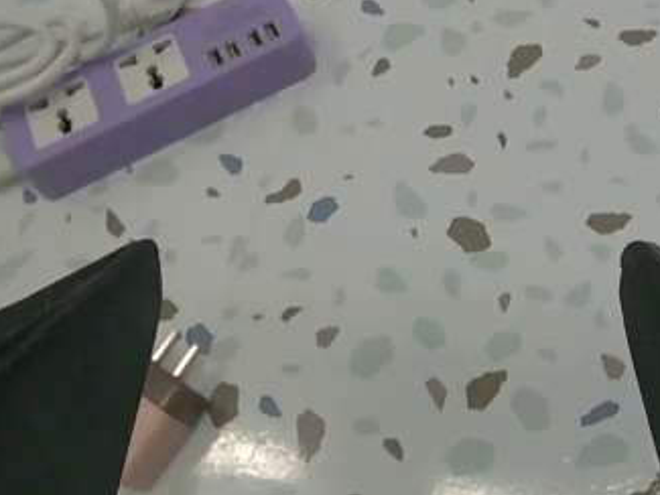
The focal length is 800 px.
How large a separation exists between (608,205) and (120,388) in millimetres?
270

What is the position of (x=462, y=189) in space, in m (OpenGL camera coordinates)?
(0.062, 0.027, -0.370)

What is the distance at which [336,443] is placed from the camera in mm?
333

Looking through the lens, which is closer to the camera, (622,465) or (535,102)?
(622,465)

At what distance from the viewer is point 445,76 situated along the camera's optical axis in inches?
15.74

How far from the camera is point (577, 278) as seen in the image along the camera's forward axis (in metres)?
0.339

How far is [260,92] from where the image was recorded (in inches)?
16.31

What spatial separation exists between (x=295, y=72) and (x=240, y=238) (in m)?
0.093

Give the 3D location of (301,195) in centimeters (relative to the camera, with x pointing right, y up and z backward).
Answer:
(-1.3, 2.6, -38.8)

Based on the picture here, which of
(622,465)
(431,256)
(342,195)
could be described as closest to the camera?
(622,465)

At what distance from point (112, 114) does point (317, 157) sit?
10.2 centimetres

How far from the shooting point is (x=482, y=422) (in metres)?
0.323

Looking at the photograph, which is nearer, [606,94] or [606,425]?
[606,425]

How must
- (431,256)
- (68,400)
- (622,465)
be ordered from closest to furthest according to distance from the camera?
1. (68,400)
2. (622,465)
3. (431,256)

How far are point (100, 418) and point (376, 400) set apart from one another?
0.221 meters

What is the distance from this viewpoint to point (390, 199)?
1.235 ft

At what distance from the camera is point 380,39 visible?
419mm

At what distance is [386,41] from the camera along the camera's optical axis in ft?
1.370

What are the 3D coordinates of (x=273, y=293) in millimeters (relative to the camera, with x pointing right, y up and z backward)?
(-25, -20, -369)

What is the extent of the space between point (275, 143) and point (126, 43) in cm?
9.5

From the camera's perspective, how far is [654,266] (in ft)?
0.421

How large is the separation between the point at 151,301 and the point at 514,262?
23.0 cm
